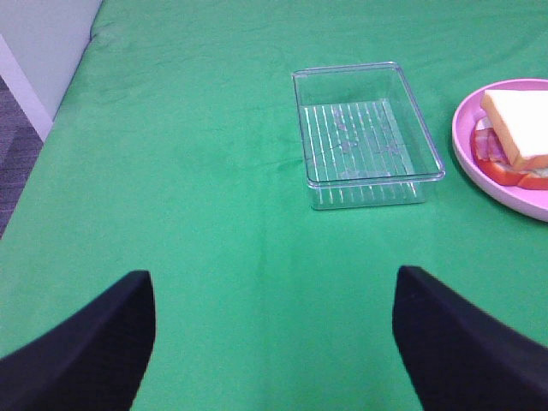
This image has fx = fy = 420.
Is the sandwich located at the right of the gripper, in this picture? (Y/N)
Y.
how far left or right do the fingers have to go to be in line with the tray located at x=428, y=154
6.5 inches right.
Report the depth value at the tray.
Roughly 17.2 inches.
